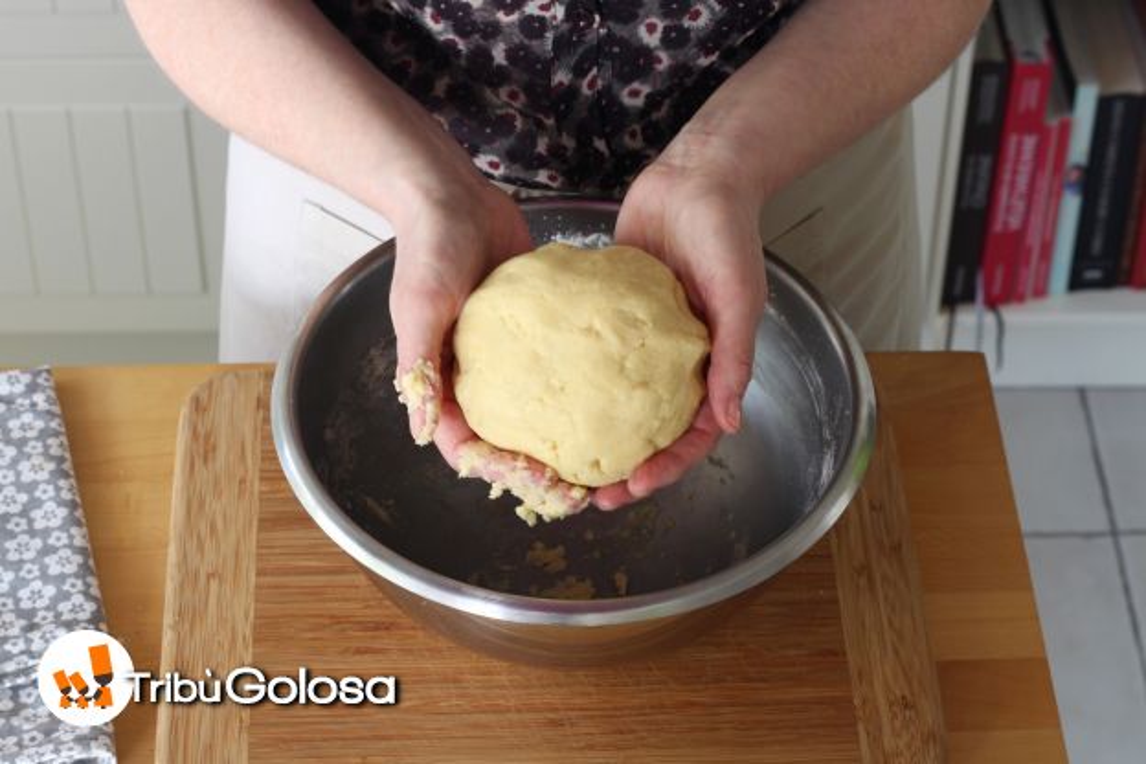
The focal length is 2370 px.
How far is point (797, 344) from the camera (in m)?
1.236
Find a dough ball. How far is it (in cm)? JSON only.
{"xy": [581, 360], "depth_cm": 114.4}
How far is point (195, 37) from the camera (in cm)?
125.7
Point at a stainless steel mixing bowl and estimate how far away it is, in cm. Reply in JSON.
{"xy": [597, 548], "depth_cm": 124.1}
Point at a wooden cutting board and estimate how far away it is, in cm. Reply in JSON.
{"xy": [487, 707], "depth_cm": 117.2}
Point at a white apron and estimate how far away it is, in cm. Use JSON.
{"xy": [797, 226], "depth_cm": 138.3}
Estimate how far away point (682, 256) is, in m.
1.189
